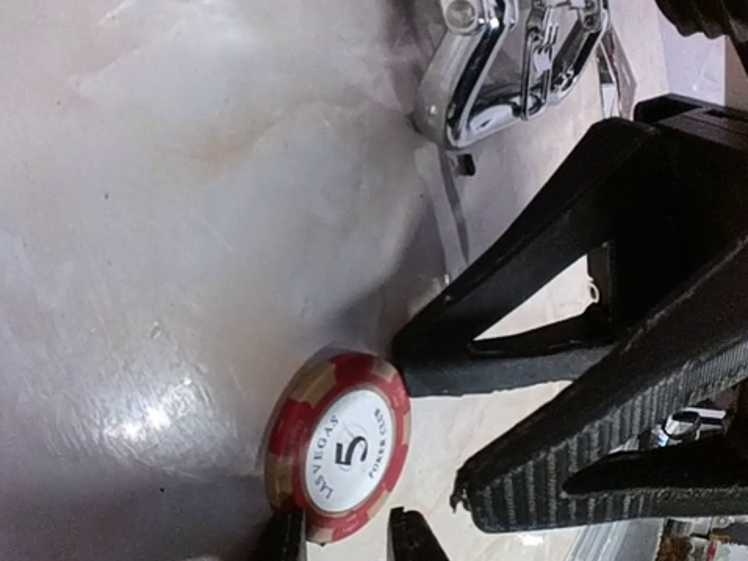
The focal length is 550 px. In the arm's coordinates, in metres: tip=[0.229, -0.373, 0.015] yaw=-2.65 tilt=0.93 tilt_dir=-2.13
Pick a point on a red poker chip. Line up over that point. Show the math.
Red poker chip: at (338, 445)
Spot straight below the gripper: (320, 523)
Offset right in the image ≈ 0.005 m
Offset up in the image ≈ 0.016 m
Image right, in the arm's axes = (cos(yaw), sin(yaw)) = (cos(-2.65), sin(-2.65)) = (-0.882, -0.472)
Image up, in the arm's axes = (-sin(yaw), cos(yaw)) = (0.472, -0.882)
Move = offset right · image right + offset up · image up = 0.005 · (-0.882, -0.472) + 0.016 · (0.472, -0.882) = (0.003, -0.016) m
Goal = tip + move = (0.229, -0.373) + (0.003, -0.016) = (0.232, -0.389) m
Length of the move = √(0.003² + (-0.016)²) = 0.016 m
Already lined up (within 0.02 m)? 0.016 < 0.02, so yes
